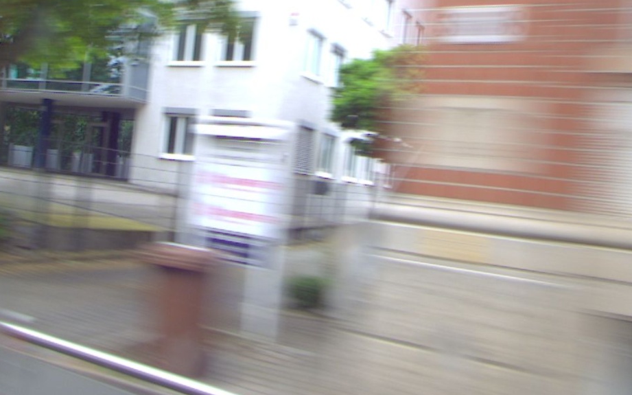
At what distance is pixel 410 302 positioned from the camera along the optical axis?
3717 mm

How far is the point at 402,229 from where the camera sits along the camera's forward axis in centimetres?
379

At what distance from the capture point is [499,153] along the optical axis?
3700 mm

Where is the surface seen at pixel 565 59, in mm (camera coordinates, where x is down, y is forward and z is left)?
(-689, 3721, -1279)

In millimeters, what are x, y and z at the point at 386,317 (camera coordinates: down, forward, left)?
(627, 3761, -373)

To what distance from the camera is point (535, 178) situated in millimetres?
3621

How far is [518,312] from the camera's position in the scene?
349 cm

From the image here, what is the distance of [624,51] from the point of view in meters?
3.65

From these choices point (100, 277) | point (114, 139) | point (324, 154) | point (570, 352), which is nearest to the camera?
point (570, 352)

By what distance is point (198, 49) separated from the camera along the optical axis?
26.8 meters

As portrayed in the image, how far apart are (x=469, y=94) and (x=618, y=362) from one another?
4.99 ft

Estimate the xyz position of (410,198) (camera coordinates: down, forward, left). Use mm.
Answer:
(9, 3884, -514)

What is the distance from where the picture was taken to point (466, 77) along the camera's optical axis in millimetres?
3774

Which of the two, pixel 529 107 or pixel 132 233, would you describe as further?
pixel 132 233

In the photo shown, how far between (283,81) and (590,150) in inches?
753

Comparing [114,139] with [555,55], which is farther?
[114,139]

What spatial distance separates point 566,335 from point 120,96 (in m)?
21.8

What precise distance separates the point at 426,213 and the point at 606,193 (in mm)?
890

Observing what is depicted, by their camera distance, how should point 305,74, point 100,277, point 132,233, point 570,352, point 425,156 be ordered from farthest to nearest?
point 305,74
point 132,233
point 100,277
point 425,156
point 570,352

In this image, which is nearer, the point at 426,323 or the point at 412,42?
the point at 426,323

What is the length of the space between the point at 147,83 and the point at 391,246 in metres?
22.2

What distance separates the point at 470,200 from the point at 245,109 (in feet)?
64.2

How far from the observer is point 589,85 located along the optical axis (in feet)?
12.0
